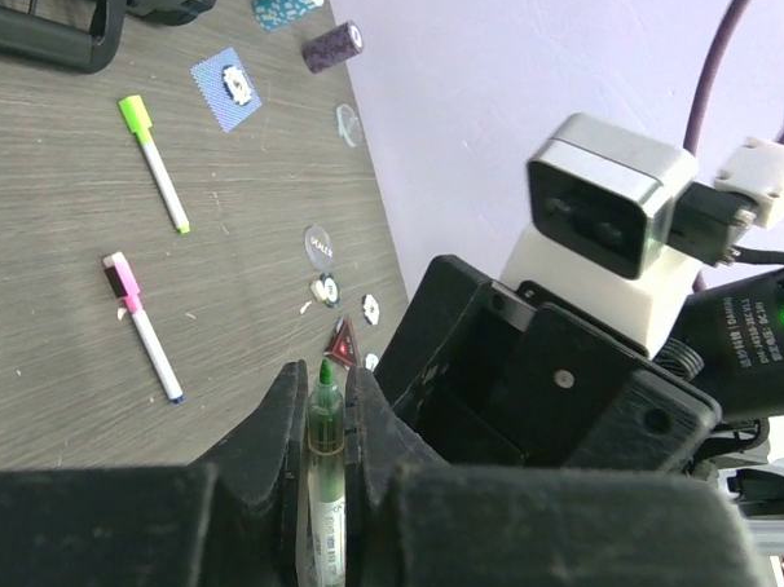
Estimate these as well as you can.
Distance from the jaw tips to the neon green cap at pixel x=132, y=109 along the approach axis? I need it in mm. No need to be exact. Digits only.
294
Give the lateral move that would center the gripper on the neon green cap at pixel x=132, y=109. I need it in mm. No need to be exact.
145 left
